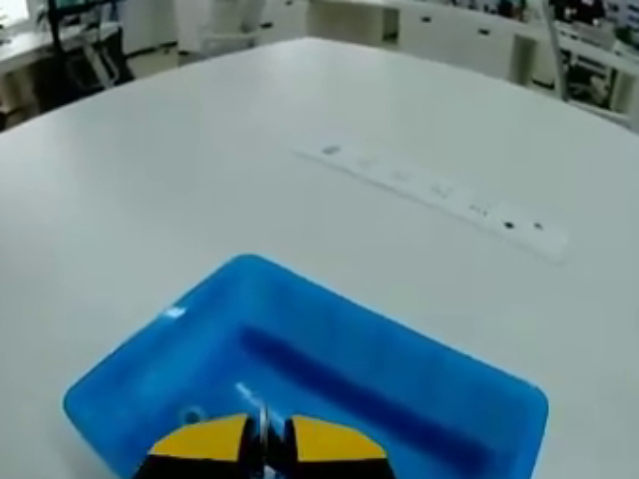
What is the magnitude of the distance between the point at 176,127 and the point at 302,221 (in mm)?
256

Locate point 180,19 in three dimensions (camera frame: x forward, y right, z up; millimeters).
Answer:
(3434, -1364, 2245)

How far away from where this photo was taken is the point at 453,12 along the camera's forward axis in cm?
202.3

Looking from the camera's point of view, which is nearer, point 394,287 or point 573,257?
point 394,287

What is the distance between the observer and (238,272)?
199 millimetres

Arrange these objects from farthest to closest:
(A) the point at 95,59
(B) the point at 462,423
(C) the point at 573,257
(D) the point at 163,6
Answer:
(D) the point at 163,6 > (A) the point at 95,59 > (C) the point at 573,257 > (B) the point at 462,423

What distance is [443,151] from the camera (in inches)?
17.20

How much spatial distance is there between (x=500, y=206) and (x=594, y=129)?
43.0 cm

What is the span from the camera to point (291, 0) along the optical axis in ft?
8.493

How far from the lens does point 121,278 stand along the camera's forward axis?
0.843 ft

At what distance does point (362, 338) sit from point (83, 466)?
6.03 inches

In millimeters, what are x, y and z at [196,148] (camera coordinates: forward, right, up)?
(421, -135, 102)

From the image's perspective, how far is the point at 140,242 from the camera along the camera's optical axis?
28.9 centimetres

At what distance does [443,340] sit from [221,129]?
360 millimetres

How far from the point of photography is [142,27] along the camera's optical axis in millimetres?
3660

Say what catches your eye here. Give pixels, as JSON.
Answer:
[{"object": "slim dark metal tweezers", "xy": [262, 429]}]

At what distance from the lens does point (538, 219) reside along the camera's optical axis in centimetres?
34.0

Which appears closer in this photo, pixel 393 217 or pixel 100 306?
pixel 100 306
